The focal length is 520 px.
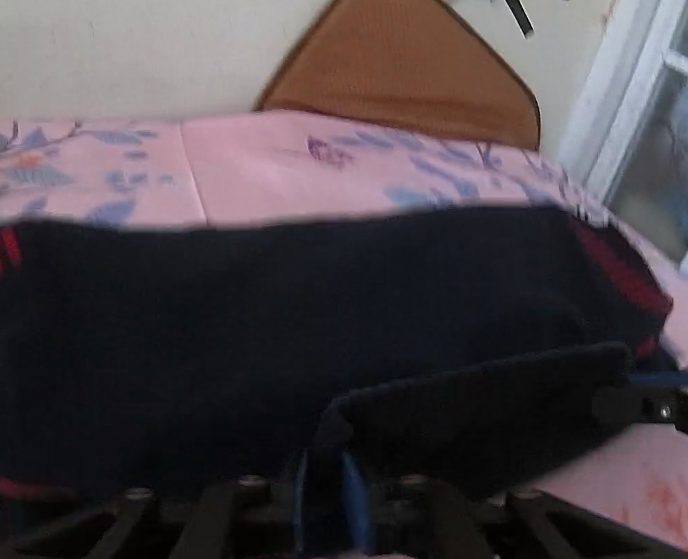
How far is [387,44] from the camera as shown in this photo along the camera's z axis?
0.54 metres

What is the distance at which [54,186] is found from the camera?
340 mm

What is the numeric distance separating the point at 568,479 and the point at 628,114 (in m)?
0.68

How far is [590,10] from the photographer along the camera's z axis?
63.5cm

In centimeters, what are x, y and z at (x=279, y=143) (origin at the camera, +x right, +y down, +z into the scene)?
(-6.0, -12.9, 47.3)

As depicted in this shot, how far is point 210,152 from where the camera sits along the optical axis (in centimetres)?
43.8

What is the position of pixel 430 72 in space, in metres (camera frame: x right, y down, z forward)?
(0.106, -0.254, 0.585)

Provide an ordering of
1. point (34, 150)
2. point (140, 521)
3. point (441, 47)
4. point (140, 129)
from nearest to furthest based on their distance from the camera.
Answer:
1. point (140, 521)
2. point (34, 150)
3. point (140, 129)
4. point (441, 47)

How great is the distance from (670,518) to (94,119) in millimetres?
581

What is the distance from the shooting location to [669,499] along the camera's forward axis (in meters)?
0.22

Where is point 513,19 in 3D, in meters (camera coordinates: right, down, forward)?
(0.226, -0.354, 0.601)

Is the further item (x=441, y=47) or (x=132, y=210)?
(x=441, y=47)

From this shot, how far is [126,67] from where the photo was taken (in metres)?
0.45

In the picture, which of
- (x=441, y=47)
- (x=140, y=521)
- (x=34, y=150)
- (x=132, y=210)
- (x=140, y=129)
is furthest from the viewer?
(x=441, y=47)

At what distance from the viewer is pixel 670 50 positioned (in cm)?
61.1

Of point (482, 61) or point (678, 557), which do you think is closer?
point (678, 557)

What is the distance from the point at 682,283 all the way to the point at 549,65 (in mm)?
371

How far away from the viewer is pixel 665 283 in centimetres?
46.7

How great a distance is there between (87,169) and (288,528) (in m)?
0.37

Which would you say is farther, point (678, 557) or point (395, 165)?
point (395, 165)

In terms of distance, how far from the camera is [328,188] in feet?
1.36

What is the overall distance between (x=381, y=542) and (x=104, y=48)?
50.4cm

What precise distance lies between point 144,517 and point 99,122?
1.582ft
